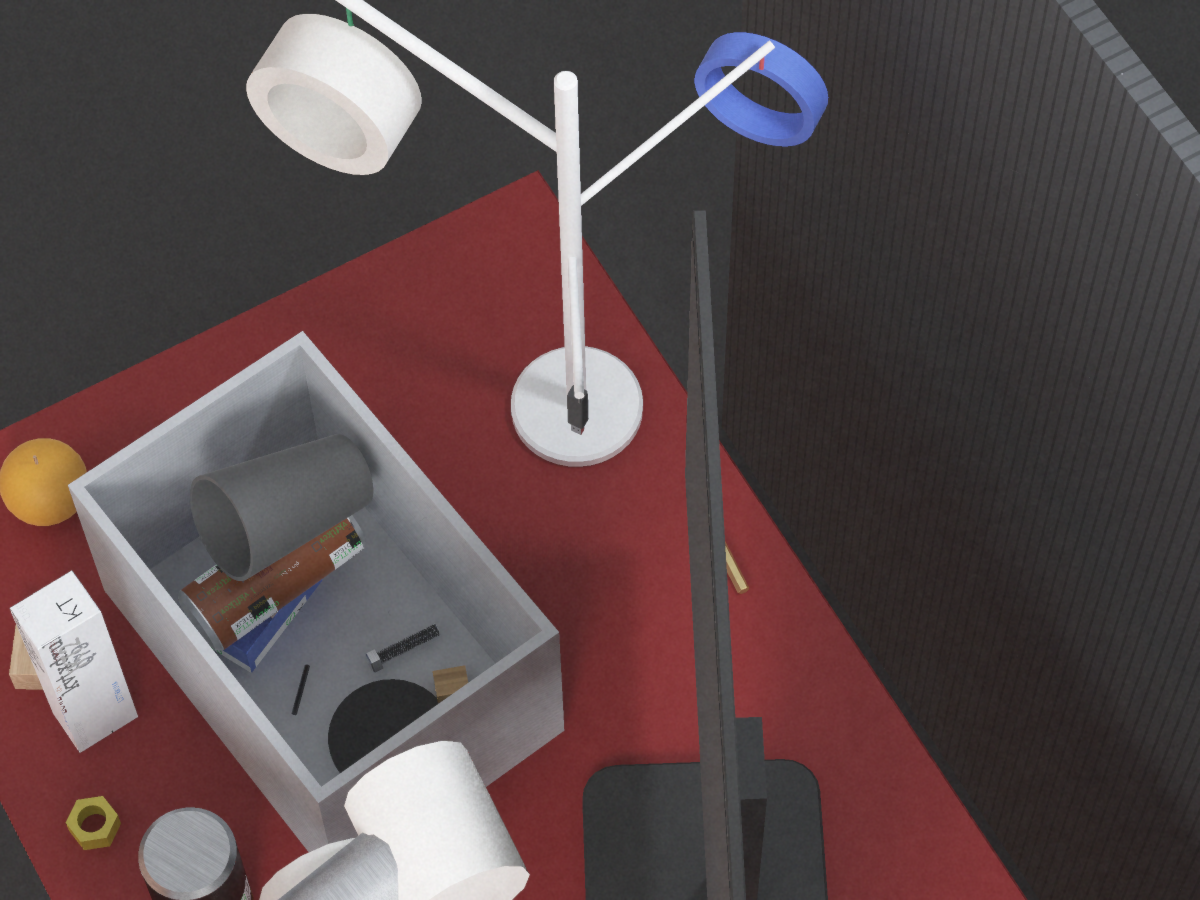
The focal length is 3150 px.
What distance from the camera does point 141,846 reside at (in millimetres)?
2113

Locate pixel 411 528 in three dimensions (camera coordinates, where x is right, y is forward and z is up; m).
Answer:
(-0.136, 2.276, -0.057)

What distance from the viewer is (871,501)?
2.780 meters

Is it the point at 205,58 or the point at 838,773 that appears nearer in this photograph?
the point at 838,773

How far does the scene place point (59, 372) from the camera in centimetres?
314.5

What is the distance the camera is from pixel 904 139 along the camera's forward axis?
2.307 meters

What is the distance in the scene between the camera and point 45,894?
9.469 feet

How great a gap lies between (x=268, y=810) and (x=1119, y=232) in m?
0.731

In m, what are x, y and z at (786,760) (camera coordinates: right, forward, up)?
(0.134, 2.256, -0.223)

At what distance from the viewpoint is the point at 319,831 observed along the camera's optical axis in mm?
2140

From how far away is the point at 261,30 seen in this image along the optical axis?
10.951 ft

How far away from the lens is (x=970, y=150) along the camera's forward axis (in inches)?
86.71

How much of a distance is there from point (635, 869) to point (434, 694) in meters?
0.201

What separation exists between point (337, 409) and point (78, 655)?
0.850 feet

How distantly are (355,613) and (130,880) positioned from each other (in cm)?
25.6

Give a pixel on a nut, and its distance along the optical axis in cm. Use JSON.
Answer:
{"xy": [87, 810], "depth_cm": 224.3}

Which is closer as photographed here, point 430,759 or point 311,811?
point 430,759

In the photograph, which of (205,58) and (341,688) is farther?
(205,58)
